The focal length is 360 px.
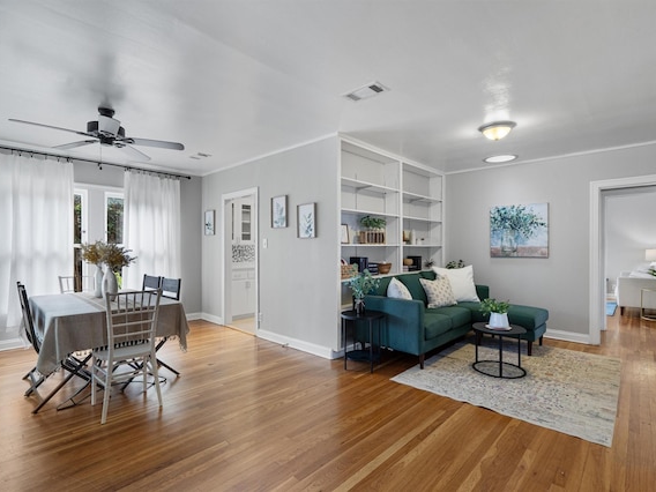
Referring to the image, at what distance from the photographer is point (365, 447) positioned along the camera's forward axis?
2348 millimetres

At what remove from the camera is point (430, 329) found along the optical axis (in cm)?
381

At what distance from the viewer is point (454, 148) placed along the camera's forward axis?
469 centimetres

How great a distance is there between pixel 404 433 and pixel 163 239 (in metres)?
4.82

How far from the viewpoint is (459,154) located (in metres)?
4.97

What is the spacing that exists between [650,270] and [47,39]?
9073 mm

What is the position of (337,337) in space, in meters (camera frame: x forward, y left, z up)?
(4.17, -0.12, -1.06)

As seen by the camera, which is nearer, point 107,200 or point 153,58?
point 153,58

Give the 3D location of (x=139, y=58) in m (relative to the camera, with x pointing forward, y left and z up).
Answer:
(2.47, 1.27, 1.27)

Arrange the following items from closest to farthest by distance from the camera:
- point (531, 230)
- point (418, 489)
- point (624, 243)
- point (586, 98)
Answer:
point (418, 489)
point (586, 98)
point (531, 230)
point (624, 243)

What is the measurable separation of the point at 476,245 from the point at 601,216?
166cm

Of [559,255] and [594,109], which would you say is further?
[559,255]

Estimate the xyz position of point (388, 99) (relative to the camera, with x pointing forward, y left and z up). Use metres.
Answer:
(3.17, -0.53, 1.28)

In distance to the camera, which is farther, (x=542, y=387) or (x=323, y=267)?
(x=323, y=267)

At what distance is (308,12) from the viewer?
1964 mm

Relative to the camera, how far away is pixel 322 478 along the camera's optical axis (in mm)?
2038

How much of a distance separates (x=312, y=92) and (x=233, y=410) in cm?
267

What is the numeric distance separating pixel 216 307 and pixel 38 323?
305 cm

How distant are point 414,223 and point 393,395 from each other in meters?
3.37

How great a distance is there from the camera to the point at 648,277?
20.8 ft

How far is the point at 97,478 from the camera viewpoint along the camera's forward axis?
6.77 feet

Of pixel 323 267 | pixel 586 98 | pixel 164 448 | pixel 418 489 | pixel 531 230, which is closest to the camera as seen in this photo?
pixel 418 489

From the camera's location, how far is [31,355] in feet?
14.4
